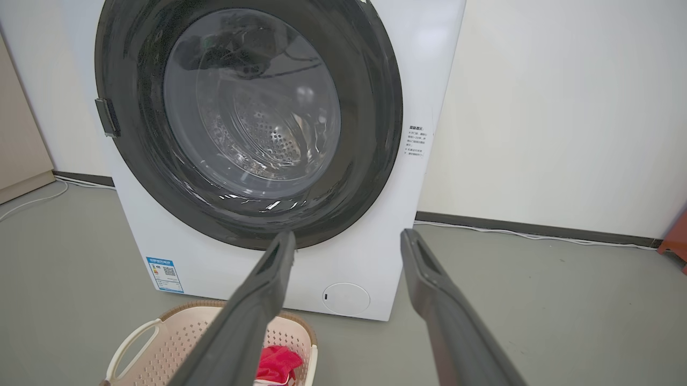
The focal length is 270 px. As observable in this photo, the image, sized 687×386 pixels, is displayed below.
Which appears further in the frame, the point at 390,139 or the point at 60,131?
the point at 60,131

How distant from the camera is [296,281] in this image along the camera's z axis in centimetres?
59.6

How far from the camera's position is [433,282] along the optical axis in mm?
79

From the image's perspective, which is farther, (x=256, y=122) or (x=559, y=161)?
(x=559, y=161)

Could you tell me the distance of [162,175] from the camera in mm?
481

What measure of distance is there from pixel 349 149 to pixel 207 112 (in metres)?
0.267

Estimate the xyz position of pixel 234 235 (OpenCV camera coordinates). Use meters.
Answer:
(-0.213, 0.040, 0.520)

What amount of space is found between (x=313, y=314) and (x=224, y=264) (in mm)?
247

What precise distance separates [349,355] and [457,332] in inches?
22.82

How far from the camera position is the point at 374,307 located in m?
0.613

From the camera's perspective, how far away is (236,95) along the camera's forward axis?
45.4 cm

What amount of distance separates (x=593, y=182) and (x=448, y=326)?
126.7 centimetres

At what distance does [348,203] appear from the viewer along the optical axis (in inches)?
18.56

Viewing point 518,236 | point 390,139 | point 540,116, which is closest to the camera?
point 390,139

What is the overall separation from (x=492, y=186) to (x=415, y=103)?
782mm

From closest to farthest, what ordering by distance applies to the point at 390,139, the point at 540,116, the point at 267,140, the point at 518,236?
the point at 390,139 → the point at 267,140 → the point at 540,116 → the point at 518,236

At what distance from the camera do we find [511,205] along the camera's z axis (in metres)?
1.045

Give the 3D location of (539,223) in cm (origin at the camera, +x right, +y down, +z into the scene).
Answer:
(80.6, 3.8, 106.7)

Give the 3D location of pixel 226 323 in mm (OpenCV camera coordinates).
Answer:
(-29, 27, 65)

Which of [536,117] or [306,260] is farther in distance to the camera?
[536,117]

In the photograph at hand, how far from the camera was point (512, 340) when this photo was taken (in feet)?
2.042

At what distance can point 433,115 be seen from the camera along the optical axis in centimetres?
40.5

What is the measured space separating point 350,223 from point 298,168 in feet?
0.462
